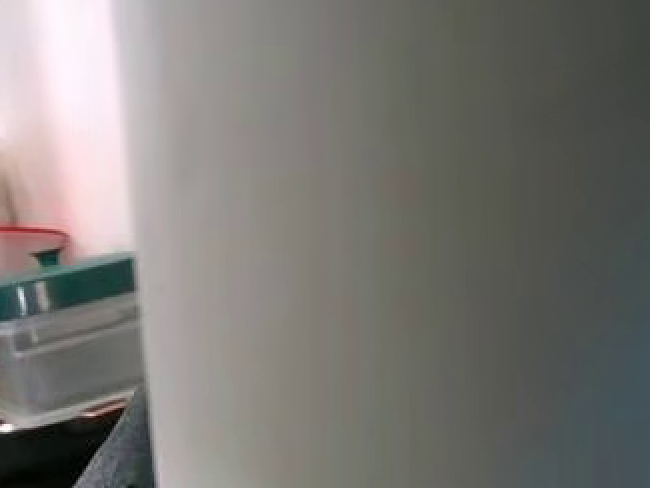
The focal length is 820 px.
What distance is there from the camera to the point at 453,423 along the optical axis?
0.052 metres

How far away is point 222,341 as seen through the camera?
0.059 metres

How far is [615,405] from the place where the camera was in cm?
5.2

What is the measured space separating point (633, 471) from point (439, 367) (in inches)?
0.58

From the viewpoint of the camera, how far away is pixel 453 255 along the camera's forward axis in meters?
0.050

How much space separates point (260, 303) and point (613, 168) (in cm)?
2.5

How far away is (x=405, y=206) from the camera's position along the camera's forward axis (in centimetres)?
5.0

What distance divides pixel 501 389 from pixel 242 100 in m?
0.025

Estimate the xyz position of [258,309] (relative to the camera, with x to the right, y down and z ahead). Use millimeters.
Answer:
(-5, 5, 57)

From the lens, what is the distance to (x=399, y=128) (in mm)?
50

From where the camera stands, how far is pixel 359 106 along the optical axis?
0.050 m

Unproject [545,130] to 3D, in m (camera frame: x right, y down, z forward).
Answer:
(0.013, -0.007, 0.049)

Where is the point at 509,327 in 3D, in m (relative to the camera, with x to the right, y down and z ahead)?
(0.011, 0.005, 0.050)

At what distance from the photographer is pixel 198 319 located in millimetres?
60

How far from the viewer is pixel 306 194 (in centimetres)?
5.3
